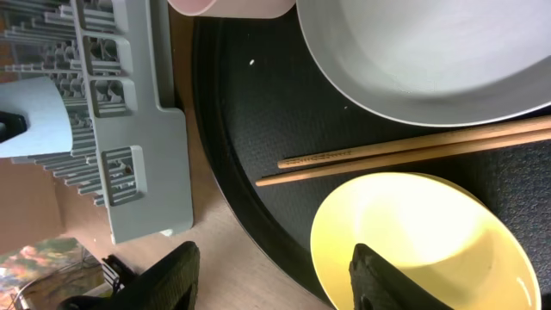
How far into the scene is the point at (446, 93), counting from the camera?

Approximately 16.8 centimeters.

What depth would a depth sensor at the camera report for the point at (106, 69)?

Approximately 27.6 centimeters.

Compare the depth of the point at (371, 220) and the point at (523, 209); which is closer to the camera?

The point at (523, 209).

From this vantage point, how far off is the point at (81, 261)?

Approximately 218.5 centimeters.

